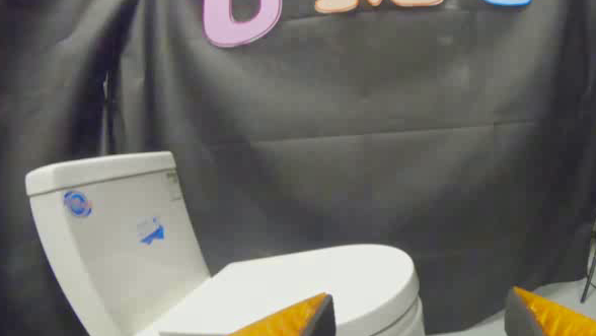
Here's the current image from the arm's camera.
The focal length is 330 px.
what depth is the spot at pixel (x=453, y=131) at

79.5 centimetres.

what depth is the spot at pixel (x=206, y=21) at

95.4 centimetres.

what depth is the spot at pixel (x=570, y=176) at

74.9 centimetres.

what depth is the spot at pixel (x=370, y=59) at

84.4 centimetres.

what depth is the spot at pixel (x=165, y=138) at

99.4 centimetres.

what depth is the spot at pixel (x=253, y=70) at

92.2 centimetres.

